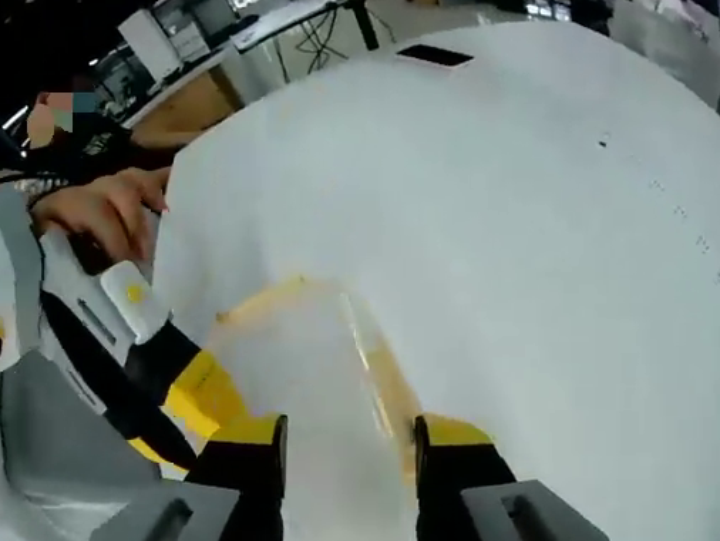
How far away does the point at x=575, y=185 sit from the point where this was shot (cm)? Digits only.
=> 23.6
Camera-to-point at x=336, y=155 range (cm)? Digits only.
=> 34.6
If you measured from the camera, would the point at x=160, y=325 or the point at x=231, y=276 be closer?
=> point at x=160, y=325
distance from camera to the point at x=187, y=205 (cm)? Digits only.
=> 40.0
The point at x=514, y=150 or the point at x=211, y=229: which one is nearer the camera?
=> point at x=514, y=150
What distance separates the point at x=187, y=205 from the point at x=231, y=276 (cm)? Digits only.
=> 20.1
